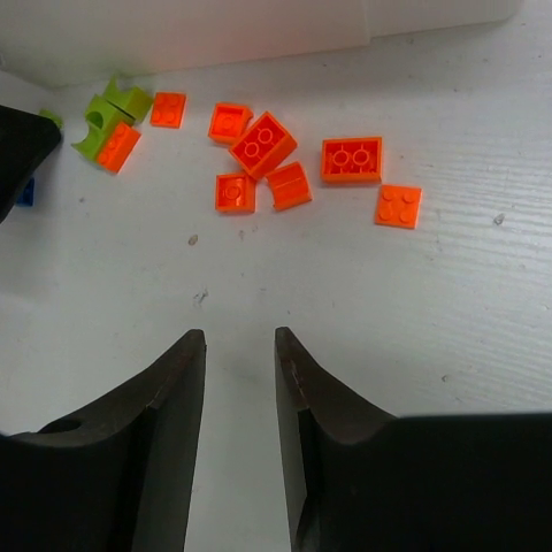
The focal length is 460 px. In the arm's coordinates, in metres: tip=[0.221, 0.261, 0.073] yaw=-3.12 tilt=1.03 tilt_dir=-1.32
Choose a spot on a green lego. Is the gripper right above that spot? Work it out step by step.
Green lego: pixel (133, 100)
Where the gripper would land: (285, 336)
Offset right in the image ≈ -0.068 m
Offset up in the image ≈ 0.112 m
Image right, in the arm's axes = (cos(yaw), sin(yaw)) = (cos(-3.12), sin(-3.12)) = (-1.000, -0.022)
Image up, in the arm's axes = (-sin(yaw), cos(yaw)) = (0.022, -1.000)
Move = offset right × image right + offset up × image up = -0.068 × (-1.000, -0.022) + 0.112 × (0.022, -1.000) = (0.070, -0.111) m
Goal = tip + move = (0.221, 0.261) + (0.070, -0.111) = (0.291, 0.150) m
Distance to move = √(0.070² + (-0.111)²) = 0.131 m
Lined up (within 0.02 m)? 0.131 ≥ 0.02, so no
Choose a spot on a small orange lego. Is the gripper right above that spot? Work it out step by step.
Small orange lego: pixel (397, 209)
Where the gripper would land: (285, 336)
Offset right in the image ≈ 0.049 m
Offset up in the image ≈ 0.050 m
Image right, in the arm's axes = (cos(yaw), sin(yaw)) = (cos(-3.12), sin(-3.12)) = (-1.000, -0.022)
Image up, in the arm's axes = (-sin(yaw), cos(yaw)) = (0.022, -1.000)
Move = offset right × image right + offset up × image up = 0.049 × (-1.000, -0.022) + 0.050 × (0.022, -1.000) = (-0.048, -0.051) m
Goal = tip + move = (0.221, 0.261) + (-0.048, -0.051) = (0.173, 0.210) m
Distance to move = √((-0.048)² + (-0.051)²) = 0.070 m
Lined up (within 0.02 m)? 0.070 ≥ 0.02, so no
